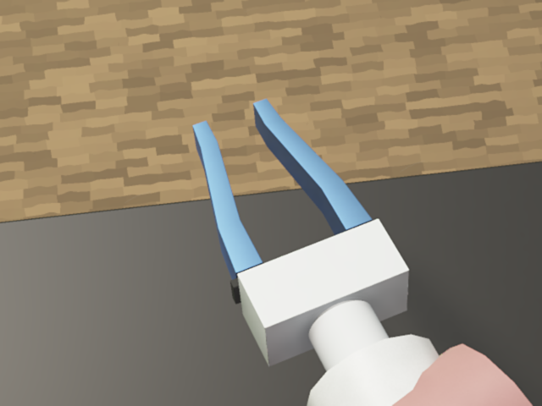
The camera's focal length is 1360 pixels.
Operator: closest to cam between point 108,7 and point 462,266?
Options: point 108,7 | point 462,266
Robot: point 462,266
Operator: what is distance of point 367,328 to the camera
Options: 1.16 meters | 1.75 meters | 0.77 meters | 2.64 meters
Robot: 0.77 meters
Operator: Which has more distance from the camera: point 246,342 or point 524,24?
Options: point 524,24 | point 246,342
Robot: point 524,24
